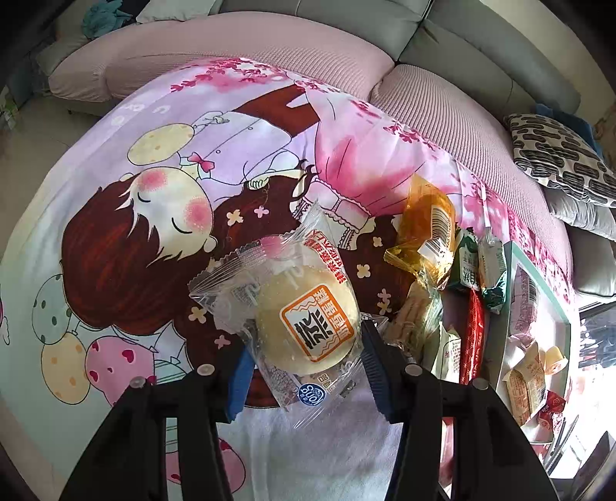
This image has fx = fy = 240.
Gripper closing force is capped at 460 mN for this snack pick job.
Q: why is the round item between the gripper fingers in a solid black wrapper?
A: It isn't, the wrapper is clear plastic
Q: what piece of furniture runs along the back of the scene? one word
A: Sofa
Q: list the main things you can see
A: Wrapped snacks, tray, printed cloth, sofa, cushions, gripper fingers
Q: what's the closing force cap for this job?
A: The closing force is capped at 460 mN.
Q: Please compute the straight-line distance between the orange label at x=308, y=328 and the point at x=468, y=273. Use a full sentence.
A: A straight line from the orange label at x=308, y=328 to the point at x=468, y=273 would be 17.3cm long.
